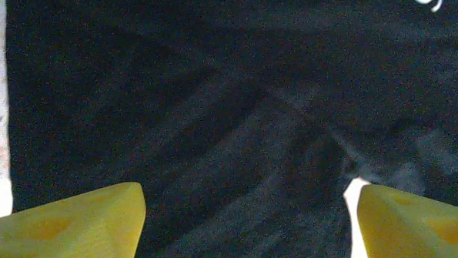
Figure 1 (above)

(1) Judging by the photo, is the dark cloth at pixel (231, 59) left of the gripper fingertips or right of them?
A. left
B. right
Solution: A.
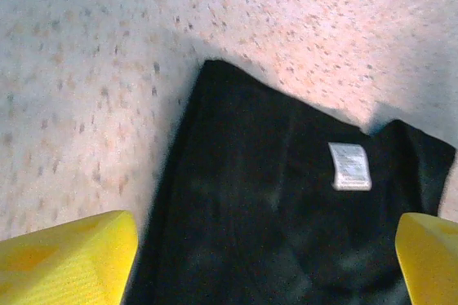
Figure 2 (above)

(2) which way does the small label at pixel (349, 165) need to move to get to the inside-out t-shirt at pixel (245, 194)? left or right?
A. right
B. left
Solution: B.
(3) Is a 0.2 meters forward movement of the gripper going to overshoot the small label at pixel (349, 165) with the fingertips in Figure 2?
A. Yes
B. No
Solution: A.
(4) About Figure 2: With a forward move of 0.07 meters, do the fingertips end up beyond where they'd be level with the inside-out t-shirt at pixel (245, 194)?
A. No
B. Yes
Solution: B.
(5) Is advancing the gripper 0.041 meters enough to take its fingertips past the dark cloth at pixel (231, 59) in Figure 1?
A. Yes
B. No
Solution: B.
